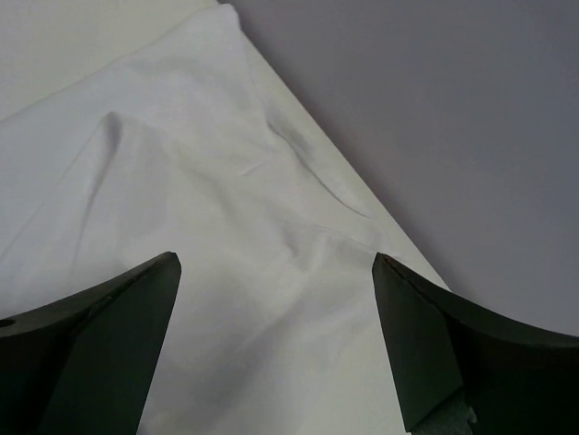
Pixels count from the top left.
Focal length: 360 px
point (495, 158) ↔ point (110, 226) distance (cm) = 25
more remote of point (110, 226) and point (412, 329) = point (110, 226)
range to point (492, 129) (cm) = 24
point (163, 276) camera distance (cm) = 13
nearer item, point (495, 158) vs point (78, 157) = point (78, 157)
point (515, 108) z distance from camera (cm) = 22
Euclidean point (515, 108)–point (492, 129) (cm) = 2
